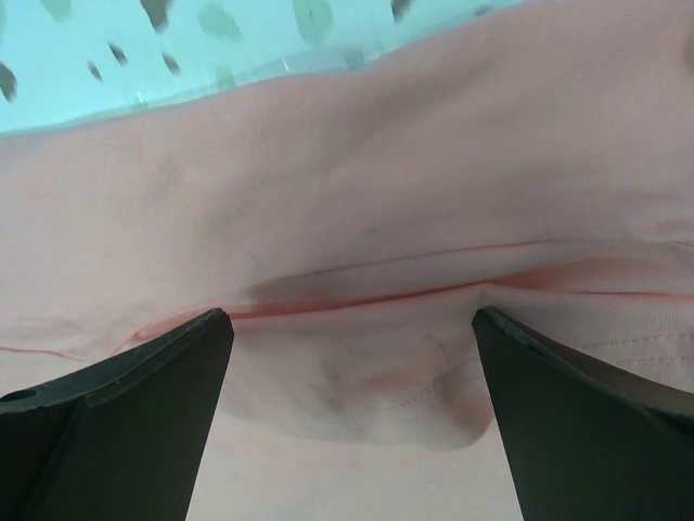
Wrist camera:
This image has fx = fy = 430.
(1) Are the gripper fingertips closer than 8 cm to the cloth located at (352, 211)? Format: JSON
Solution: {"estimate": true}
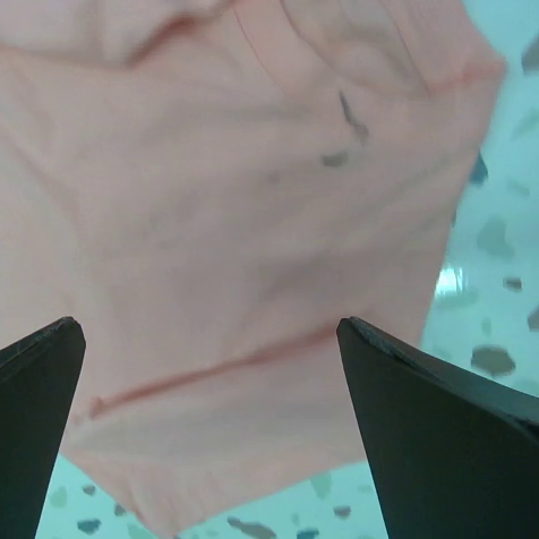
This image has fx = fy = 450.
(2) Are the gripper fingertips closer than 7.4 cm to the salmon fabric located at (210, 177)? Format: JSON
Solution: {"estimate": false}
